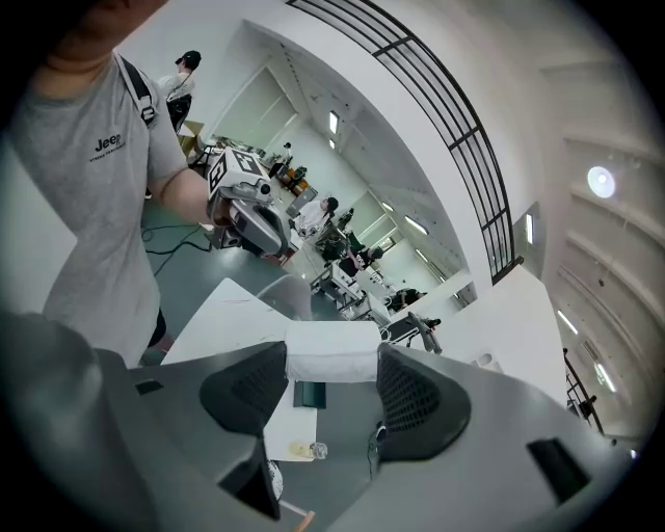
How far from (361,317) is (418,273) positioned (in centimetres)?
426.3

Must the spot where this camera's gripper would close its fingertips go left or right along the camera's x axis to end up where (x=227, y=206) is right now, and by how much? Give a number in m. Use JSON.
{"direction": "left", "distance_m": 0.156}

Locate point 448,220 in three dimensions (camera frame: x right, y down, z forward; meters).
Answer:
(1.636, -0.684, 1.928)

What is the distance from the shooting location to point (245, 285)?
5.554 feet

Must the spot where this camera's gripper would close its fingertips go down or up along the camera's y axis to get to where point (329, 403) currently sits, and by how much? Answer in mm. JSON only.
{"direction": "down", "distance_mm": 1430}

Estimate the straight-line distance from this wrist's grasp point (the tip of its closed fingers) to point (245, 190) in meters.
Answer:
0.229

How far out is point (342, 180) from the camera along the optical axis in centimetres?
577.8

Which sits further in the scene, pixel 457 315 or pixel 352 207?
pixel 352 207

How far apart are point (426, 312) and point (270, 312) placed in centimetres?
304.0

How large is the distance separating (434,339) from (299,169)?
6.357 metres

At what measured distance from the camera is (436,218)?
2.917 m

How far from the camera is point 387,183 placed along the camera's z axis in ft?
13.074

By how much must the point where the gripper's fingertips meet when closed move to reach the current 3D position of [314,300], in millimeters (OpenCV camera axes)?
(-321, 466, 2328)

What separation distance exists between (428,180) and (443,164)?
272mm

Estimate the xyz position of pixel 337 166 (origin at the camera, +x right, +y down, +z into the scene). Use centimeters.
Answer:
(8.2, -395.4, 549.2)

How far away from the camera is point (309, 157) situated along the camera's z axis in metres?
5.269

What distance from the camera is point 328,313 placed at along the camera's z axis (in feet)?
8.236

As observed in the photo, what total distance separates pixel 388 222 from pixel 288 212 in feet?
13.384

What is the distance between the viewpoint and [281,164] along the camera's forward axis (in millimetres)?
4450

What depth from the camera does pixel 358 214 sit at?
6.403 metres

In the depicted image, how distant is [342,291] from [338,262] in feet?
1.949

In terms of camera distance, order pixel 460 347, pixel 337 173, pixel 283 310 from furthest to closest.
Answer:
pixel 337 173
pixel 460 347
pixel 283 310

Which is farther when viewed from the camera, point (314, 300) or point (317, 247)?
point (317, 247)

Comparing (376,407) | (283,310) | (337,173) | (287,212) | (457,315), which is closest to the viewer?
(283,310)

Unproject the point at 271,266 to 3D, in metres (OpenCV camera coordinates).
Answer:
(-0.946, -0.023, 2.246)

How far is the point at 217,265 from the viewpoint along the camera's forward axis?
150.8cm
